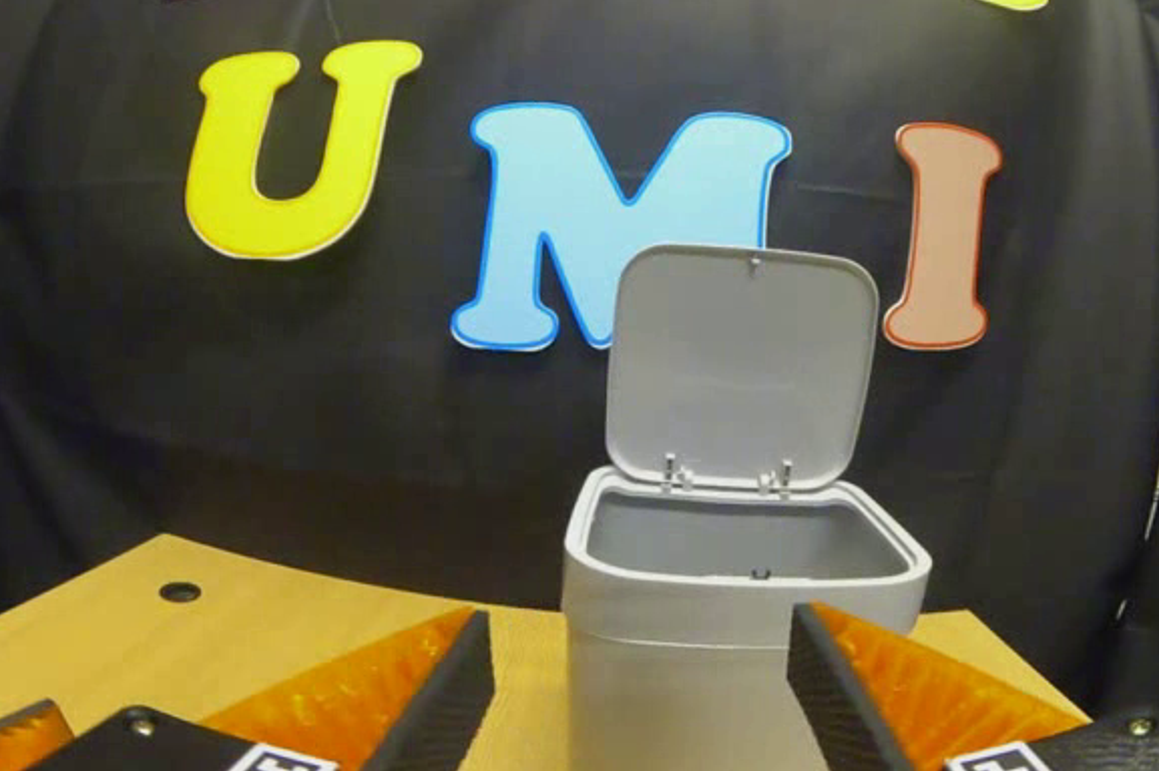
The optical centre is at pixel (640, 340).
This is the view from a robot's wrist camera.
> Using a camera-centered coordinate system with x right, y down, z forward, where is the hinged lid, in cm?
(7.2, -1.8, 42.9)
